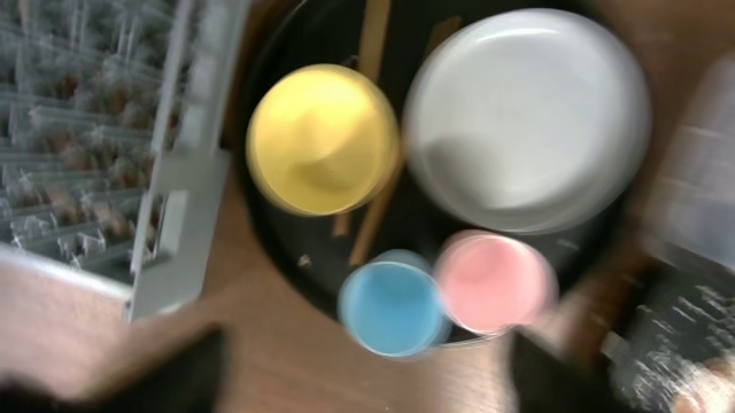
Input: Measuring sideways from the pink cup, which edge of the frame, left or right, could a ruler reach only in the longest distance?
Output: Left
Input: If the gripper must move toward the pink cup, should it shift left or right in this view?
Output: Right
